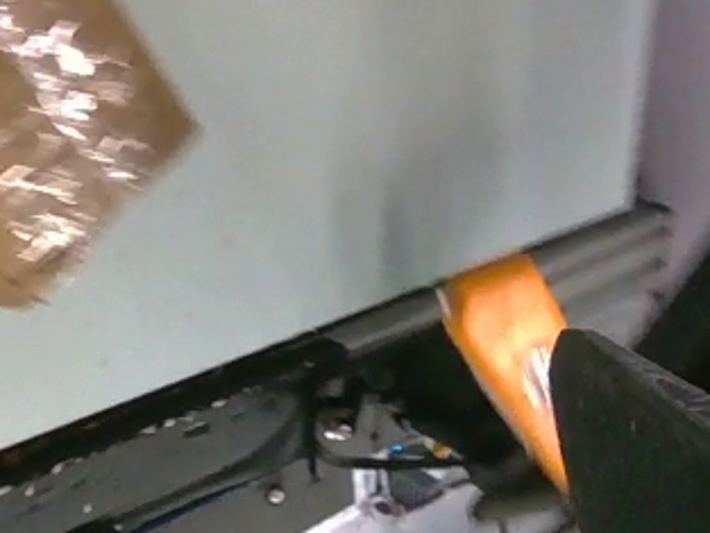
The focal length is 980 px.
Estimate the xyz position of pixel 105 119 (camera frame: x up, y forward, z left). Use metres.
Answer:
(0.039, 0.249, 0.065)

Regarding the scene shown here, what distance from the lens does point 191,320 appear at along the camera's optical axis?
0.521 m

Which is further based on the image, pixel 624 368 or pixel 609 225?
pixel 609 225

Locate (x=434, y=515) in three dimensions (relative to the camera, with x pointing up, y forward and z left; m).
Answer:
(-0.186, 0.742, -0.057)

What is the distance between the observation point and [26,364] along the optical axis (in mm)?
455

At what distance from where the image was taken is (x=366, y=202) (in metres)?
0.592

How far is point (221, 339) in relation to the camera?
1.768ft

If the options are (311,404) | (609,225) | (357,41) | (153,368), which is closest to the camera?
(153,368)

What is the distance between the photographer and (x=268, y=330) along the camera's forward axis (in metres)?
0.564

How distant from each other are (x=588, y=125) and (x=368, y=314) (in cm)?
24.2

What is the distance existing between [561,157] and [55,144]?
53.6 cm

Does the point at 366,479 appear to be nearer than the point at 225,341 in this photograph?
No

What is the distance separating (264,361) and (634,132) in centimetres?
37.8

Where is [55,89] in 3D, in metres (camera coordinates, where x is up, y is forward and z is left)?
(0.044, 0.237, 0.075)

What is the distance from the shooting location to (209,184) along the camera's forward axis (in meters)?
0.503

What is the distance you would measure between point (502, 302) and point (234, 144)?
0.323m

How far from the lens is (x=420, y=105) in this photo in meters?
0.601

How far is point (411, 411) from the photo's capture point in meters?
0.635

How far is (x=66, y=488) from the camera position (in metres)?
0.492

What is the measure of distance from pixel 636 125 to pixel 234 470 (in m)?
0.430

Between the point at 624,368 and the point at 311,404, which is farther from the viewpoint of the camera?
the point at 311,404

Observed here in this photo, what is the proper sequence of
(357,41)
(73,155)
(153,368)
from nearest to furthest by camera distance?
(73,155)
(153,368)
(357,41)

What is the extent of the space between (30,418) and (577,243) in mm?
456
